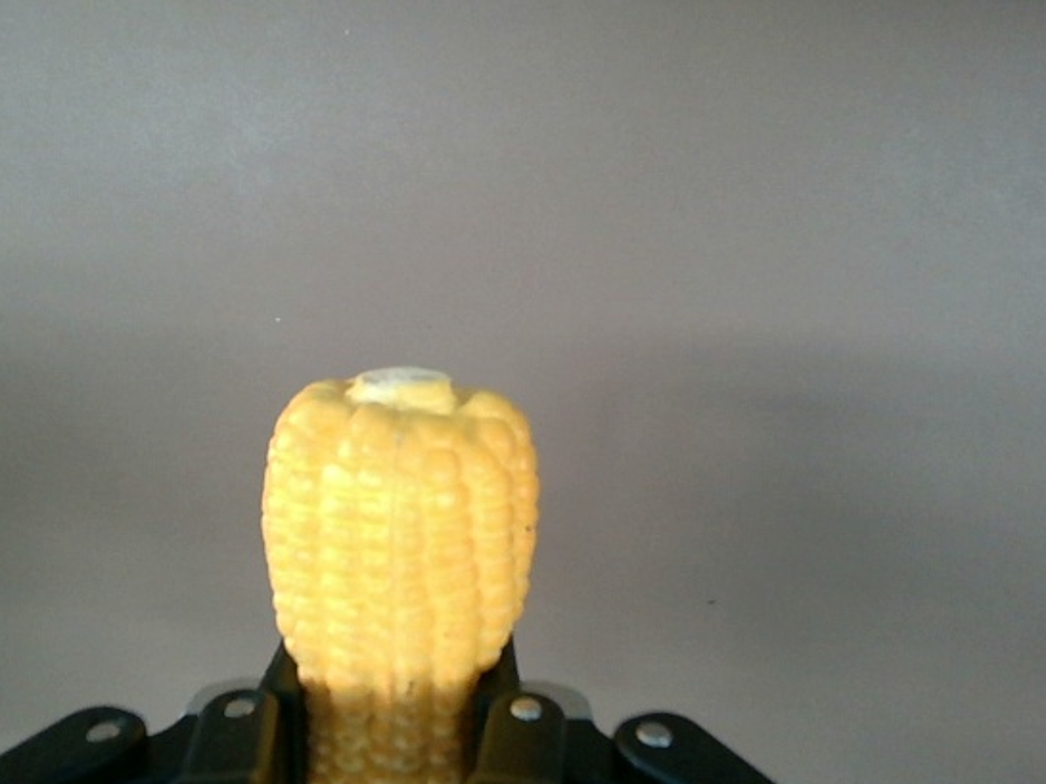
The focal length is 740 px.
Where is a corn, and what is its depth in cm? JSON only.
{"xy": [401, 489], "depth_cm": 11.8}
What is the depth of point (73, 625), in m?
0.448
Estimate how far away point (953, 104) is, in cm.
33.6
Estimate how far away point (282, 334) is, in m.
0.395
